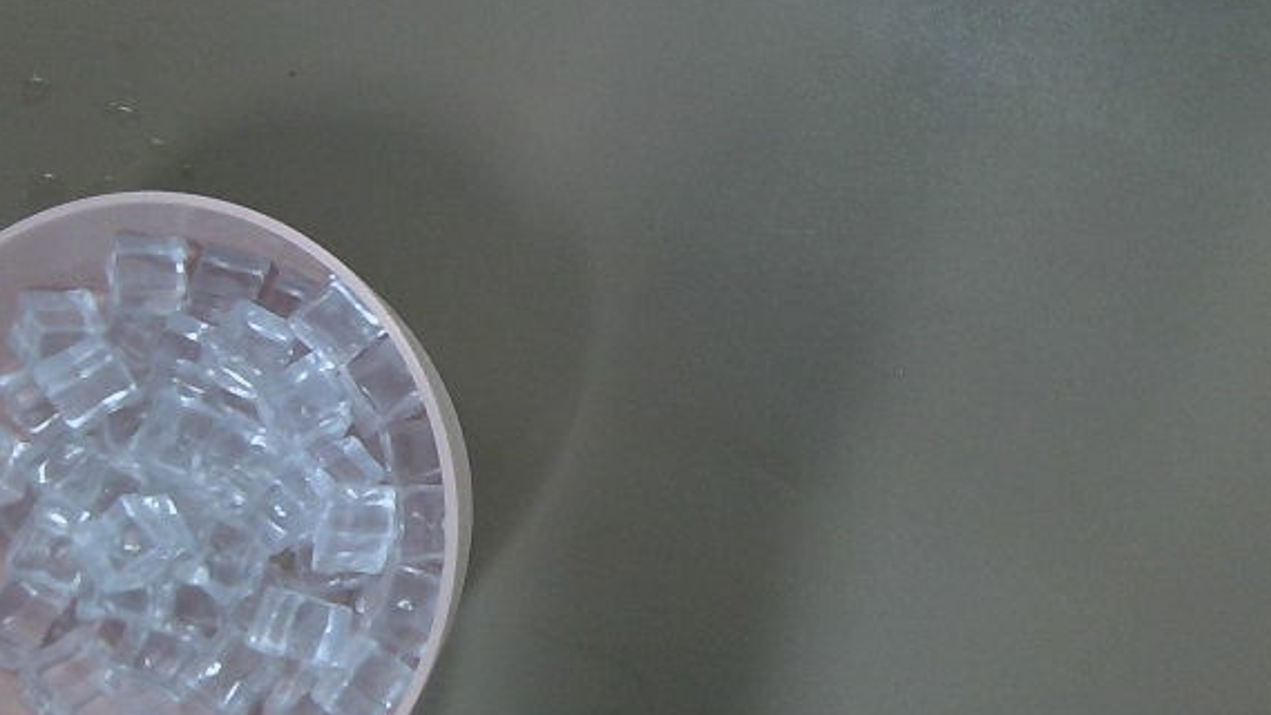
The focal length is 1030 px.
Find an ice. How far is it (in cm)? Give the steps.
Position in the image: (331, 320)
Edges: (308, 297), (360, 349)
Size in the image = √((360 − 308)² + (349 − 297)²) = 74 px
Physical size ≈ 2.3 cm
Distance from the camera = focal length × physical size ÷ size in the image = 1030 × 2.3 ÷ 74 = 32.0 cm
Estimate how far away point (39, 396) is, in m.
0.34
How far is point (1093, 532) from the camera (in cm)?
36.1
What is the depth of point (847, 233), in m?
0.38
